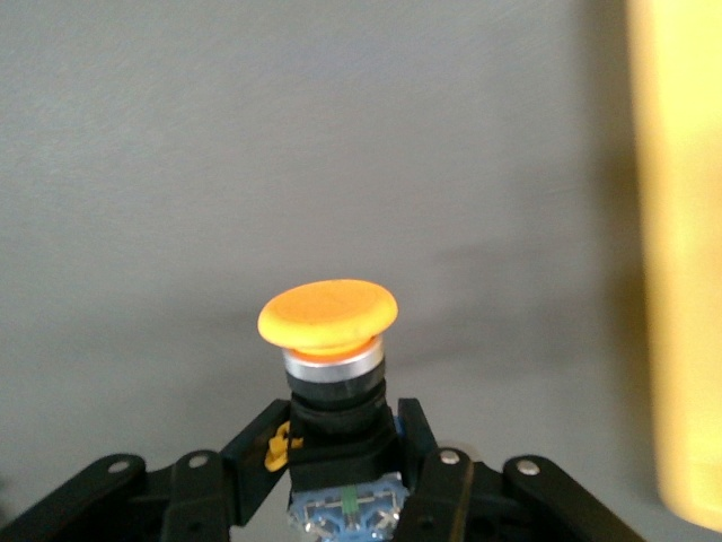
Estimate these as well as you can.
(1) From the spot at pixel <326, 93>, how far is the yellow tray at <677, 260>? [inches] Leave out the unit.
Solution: 7.3
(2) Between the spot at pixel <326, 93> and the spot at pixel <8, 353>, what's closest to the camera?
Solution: spot at pixel <326, 93>
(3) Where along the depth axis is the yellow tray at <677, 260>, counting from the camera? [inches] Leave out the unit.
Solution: 7.9
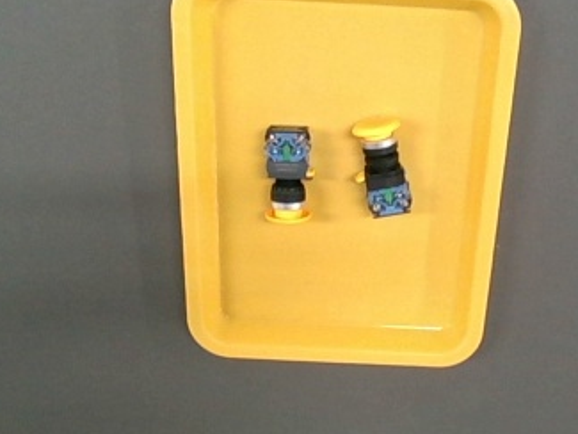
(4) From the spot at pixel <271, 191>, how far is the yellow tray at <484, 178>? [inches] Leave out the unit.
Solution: 7.2
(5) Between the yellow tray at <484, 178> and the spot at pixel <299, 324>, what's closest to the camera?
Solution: yellow tray at <484, 178>
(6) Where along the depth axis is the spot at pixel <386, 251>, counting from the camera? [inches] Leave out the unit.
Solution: 24.2
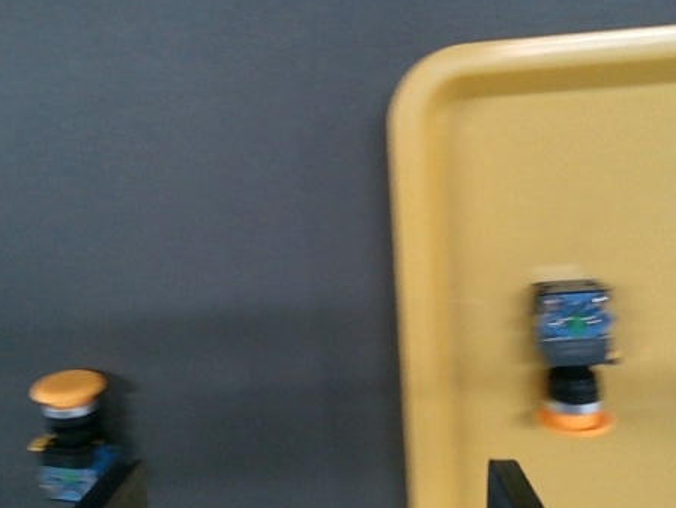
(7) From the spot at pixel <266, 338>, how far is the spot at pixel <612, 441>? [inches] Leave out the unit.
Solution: 8.2
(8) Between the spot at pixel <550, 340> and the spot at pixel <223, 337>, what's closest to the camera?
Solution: spot at pixel <550, 340>
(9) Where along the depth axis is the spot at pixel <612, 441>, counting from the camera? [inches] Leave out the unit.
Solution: 12.9
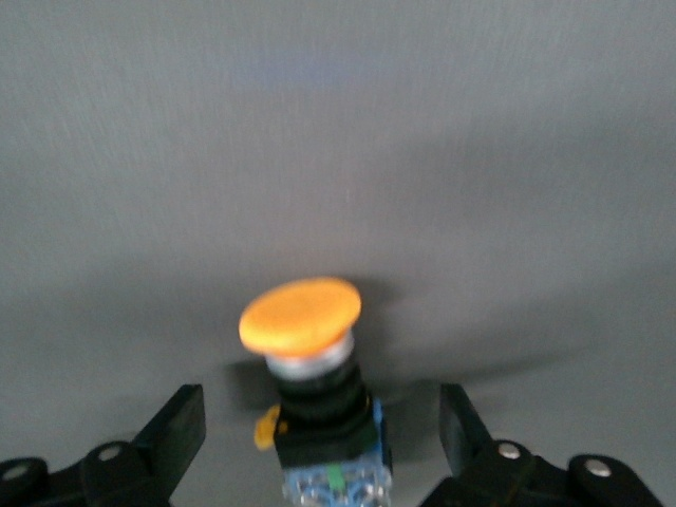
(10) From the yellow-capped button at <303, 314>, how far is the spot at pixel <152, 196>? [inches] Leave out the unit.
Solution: 2.6
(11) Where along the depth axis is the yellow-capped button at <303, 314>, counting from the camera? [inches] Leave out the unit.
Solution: 5.2
